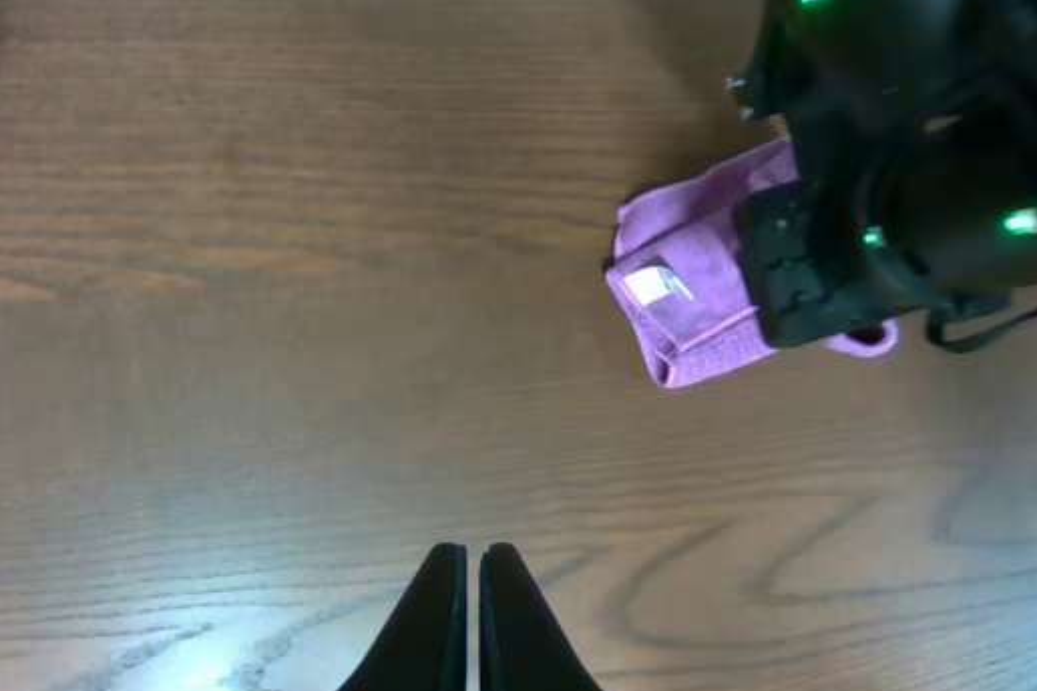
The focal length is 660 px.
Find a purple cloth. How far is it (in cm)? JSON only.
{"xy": [676, 284], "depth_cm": 38.7}
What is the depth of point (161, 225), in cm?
35.4
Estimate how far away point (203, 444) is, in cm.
34.9
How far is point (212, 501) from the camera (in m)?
0.348
